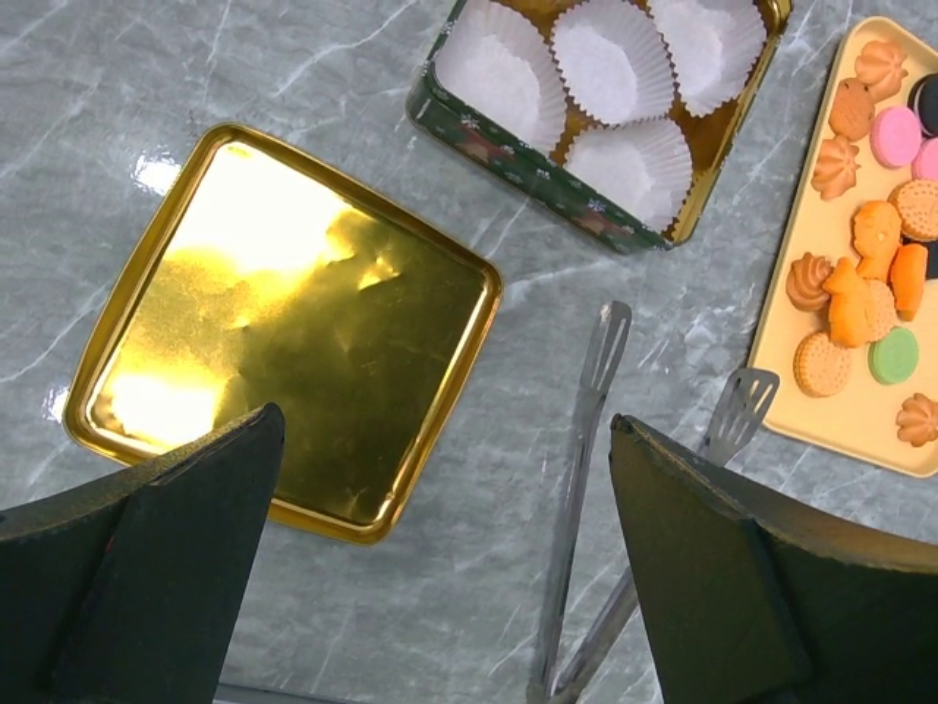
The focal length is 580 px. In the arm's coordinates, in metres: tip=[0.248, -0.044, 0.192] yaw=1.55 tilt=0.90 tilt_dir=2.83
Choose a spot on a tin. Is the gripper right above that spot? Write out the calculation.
Tin: pixel (513, 169)
Where the gripper would land: (347, 375)
Gap right in the image ≈ 0.088 m
Gap up in the image ≈ 0.116 m
Image right, in the arm's axes = (cos(yaw), sin(yaw)) = (cos(1.55), sin(1.55)) = (0.021, 1.000)
Image up, in the arm's axes = (-sin(yaw), cos(yaw)) = (-1.000, 0.021)
Move = gap right × image right + gap up × image up = 0.088 × (0.021, 1.000) + 0.116 × (-1.000, 0.021) = (-0.114, 0.090) m
Goal = tip + move = (0.248, -0.044) + (-0.114, 0.090) = (0.134, 0.046) m
Length of the move = √((-0.114)² + 0.090²) = 0.145 m
Lined up (within 0.02 m)? 0.145 ≥ 0.02, so no
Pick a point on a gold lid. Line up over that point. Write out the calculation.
Gold lid: pixel (293, 338)
Where the gripper would land: (347, 375)
Gap right in the image ≈ -0.028 m
Gap up in the image ≈ 0.020 m
Image right, in the arm's axes = (cos(yaw), sin(yaw)) = (cos(1.55), sin(1.55)) = (0.021, 1.000)
Image up, in the arm's axes = (-sin(yaw), cos(yaw)) = (-1.000, 0.021)
Move = gap right × image right + gap up × image up = -0.028 × (0.021, 1.000) + 0.020 × (-1.000, 0.021) = (-0.021, -0.028) m
Goal = tip + move = (0.248, -0.044) + (-0.021, -0.028) = (0.227, -0.072) m
Length of the move = √((-0.021)² + (-0.028)²) = 0.035 m
Already lined up (within 0.02 m)? 0.035 ≥ 0.02, so no
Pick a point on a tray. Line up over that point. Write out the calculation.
Tray: pixel (843, 426)
Where the gripper would land: (347, 375)
Gap right in the image ≈ 0.375 m
Gap up in the image ≈ -0.043 m
Image right, in the arm's axes = (cos(yaw), sin(yaw)) = (cos(1.55), sin(1.55)) = (0.021, 1.000)
Image up, in the arm's axes = (-sin(yaw), cos(yaw)) = (-1.000, 0.021)
Move = gap right × image right + gap up × image up = 0.375 × (0.021, 1.000) + (-0.043) × (-1.000, 0.021) = (0.051, 0.374) m
Goal = tip + move = (0.248, -0.044) + (0.051, 0.374) = (0.299, 0.330) m
Length of the move = √(0.051² + 0.374²) = 0.377 m
Already lined up (within 0.02 m)? 0.377 ≥ 0.02, so no
